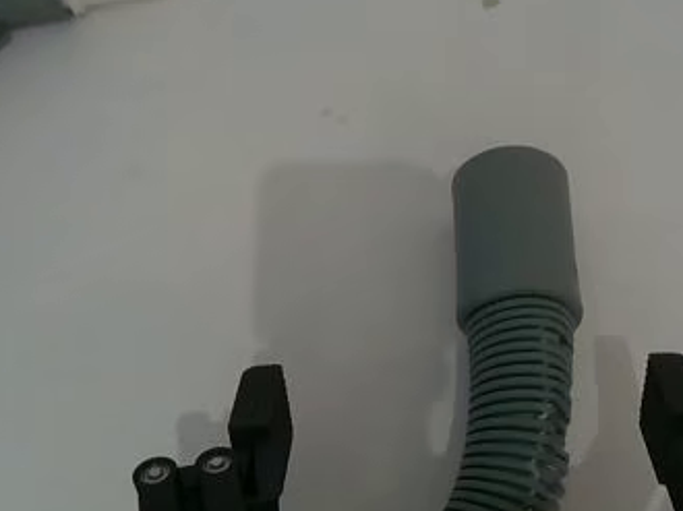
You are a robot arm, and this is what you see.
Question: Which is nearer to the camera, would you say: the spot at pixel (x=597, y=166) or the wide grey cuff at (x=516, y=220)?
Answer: That's the wide grey cuff at (x=516, y=220).

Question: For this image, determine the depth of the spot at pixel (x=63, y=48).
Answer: 8 inches, roughly.

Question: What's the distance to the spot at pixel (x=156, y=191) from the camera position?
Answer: The spot at pixel (x=156, y=191) sits about 8 inches away.

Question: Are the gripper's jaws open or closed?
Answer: Open, spread apart

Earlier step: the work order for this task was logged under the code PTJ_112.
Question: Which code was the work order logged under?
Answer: The work order was logged under PTJ_112.

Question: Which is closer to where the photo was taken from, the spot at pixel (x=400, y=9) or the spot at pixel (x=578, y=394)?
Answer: The spot at pixel (x=578, y=394), it seems.

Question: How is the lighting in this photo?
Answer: Dim, with soft shadows

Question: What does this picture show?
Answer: A ribbed hose with a smooth grey end piece lies on a pale surface, with black gripper parts at the bottom of the view.

